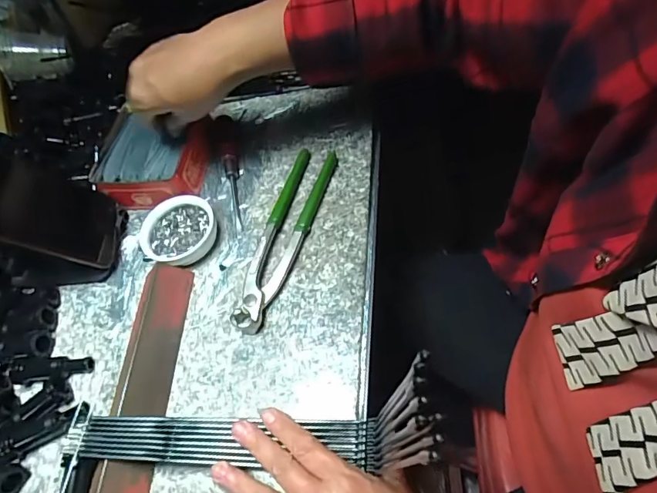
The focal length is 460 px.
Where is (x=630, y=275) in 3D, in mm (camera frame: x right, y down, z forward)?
(160, 15, 245)

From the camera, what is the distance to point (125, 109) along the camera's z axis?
53.8 cm

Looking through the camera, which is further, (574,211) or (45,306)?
(45,306)

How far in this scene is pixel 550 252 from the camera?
0.309m

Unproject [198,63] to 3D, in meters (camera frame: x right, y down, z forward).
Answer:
(-0.110, -0.155, 0.389)

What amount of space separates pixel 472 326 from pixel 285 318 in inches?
12.47

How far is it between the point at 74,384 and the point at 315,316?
221 mm

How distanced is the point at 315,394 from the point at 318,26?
0.288m

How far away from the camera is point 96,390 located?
398 millimetres

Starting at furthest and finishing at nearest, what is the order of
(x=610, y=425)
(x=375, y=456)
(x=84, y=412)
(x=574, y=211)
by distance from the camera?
(x=84, y=412) > (x=375, y=456) > (x=574, y=211) > (x=610, y=425)

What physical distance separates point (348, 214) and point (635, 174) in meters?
0.246

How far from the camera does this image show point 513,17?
309mm

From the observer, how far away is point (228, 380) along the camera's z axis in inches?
14.95

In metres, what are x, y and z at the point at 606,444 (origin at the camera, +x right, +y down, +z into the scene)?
(0.155, 0.110, 0.256)

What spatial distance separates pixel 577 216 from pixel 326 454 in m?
0.222

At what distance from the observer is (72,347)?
42.9 centimetres

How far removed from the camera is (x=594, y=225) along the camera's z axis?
10.72 inches

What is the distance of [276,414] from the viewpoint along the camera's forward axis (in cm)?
33.7

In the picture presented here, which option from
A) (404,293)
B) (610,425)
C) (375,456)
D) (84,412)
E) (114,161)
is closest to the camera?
(610,425)

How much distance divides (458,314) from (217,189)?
0.356m

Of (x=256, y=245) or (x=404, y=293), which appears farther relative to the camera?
(x=404, y=293)

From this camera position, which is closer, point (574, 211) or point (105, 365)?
point (574, 211)

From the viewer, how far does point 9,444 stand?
0.372 meters
